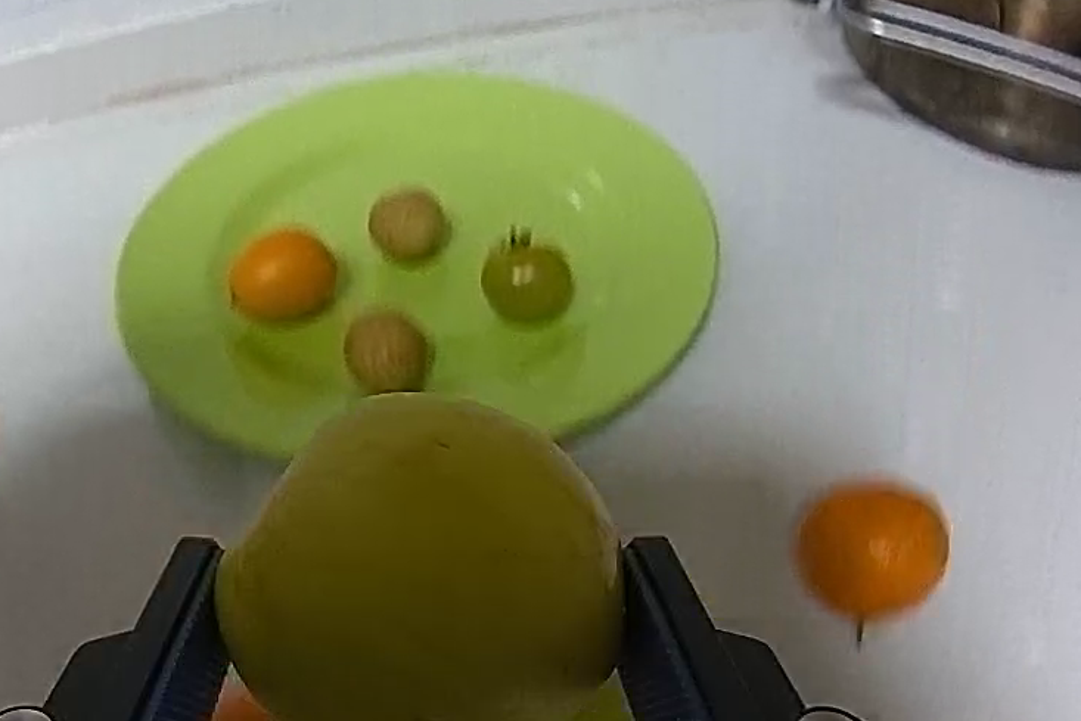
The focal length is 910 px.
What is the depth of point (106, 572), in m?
0.256
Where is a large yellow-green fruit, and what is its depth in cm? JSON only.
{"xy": [422, 593], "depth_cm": 9.5}
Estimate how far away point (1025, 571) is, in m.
0.221
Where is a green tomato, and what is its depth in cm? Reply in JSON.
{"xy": [528, 283], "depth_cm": 29.6}
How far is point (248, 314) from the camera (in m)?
0.311
